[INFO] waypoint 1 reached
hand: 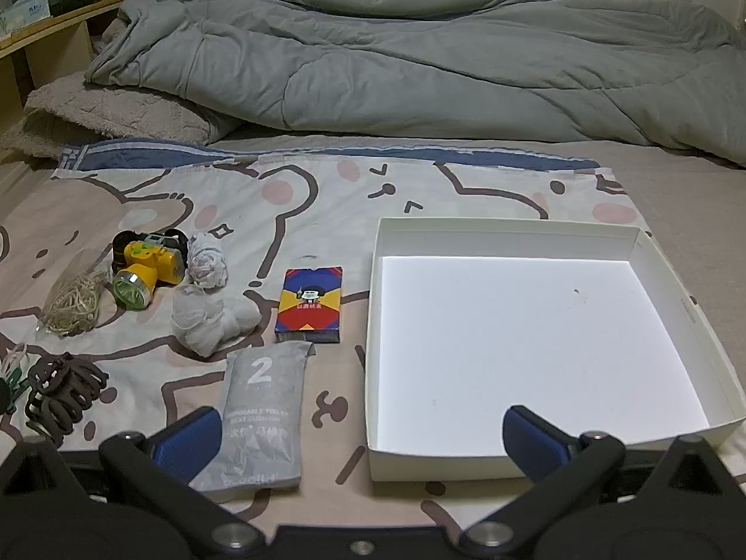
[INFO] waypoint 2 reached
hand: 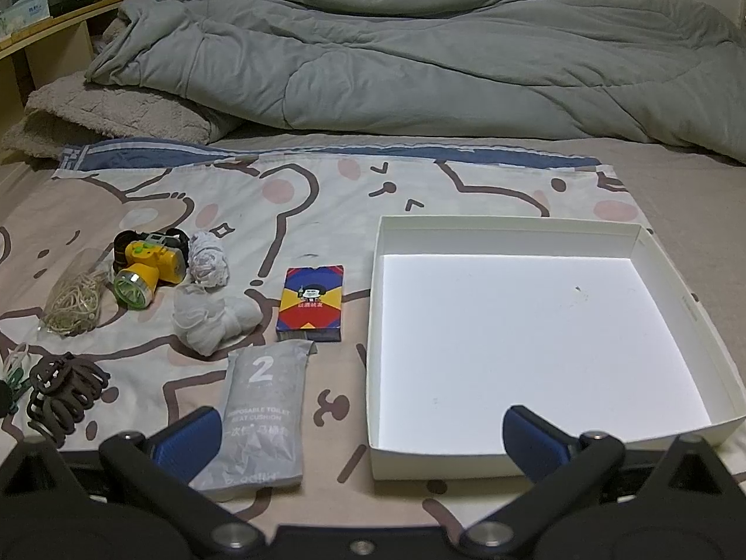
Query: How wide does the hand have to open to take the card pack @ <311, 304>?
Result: 0.06 meters
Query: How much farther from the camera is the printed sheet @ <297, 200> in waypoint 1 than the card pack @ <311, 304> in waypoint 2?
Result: 0.15 meters
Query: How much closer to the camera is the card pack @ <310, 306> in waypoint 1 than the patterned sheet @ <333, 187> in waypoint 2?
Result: 0.15 meters
